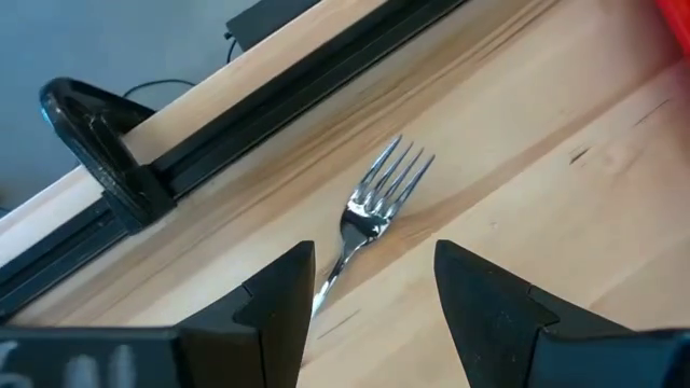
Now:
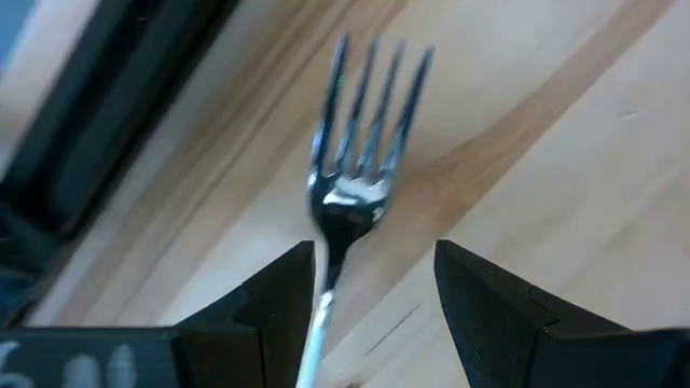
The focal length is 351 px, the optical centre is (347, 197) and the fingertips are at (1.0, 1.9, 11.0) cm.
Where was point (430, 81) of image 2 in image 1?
[428, 170]
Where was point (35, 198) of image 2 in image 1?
[164, 179]
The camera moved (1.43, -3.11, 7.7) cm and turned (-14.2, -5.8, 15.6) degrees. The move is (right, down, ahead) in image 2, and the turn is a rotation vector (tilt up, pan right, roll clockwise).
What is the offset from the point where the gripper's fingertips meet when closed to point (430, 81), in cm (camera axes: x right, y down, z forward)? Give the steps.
Same point in image 1: (428, 170)
Lens distortion: too large to triangulate
Depth ~ 9.9 cm
Right of the camera = (x - centre x) * depth / focal length = (430 - 347) * 9.9 / 351 = 2.3 cm
Down from the camera = (y - centre y) * depth / focal length = (81 - 197) * 9.9 / 351 = -3.3 cm
Offset = (right, down, depth) - fingertips = (2.3, -3.3, 9.9) - (1.0, 1.9, 11.0) = (1.3, -5.2, -1.1) cm
Would closing now pinch that exact spot? no
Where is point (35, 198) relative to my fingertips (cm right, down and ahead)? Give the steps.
Same point in image 1: (164, 179)
Lens distortion: small
Corrected for the turn = (164, 179) rotated by (14.2, 5.8, -15.6) degrees = (193, 138)
Disparity in x = 193 - 35 = 158 px
Pixels from centre = 193 - 347 = -154 px
Depth = (focal length * move right - pixels from centre * move ahead) / disparity = (351 * 1.43 - (-154) * 7.7) / 158 = (501.93 - (-1185.8)) / 158 = 1687.73 / 158 = 10.7 cm
Right of the camera ~ -9.7 cm
Down from the camera ~ 0.1 cm
Offset = (right, down, depth) - fingertips = (-9.7, 0.1, 10.7) - (1.0, 1.9, 11.0) = (-10.7, -1.8, -0.3) cm
Would closing now pinch that exact spot? no
